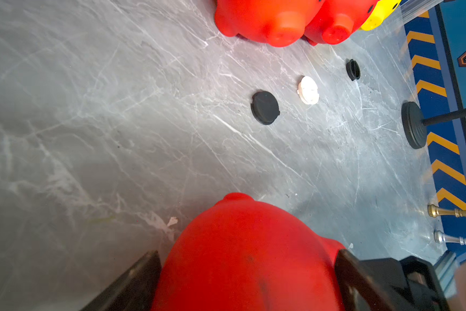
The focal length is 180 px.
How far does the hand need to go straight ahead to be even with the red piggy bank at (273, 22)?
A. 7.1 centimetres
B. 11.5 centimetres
B
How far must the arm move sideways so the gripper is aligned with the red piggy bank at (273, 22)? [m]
0.020 metres to the right
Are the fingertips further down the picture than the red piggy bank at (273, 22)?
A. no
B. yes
B
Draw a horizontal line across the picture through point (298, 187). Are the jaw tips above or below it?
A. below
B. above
A
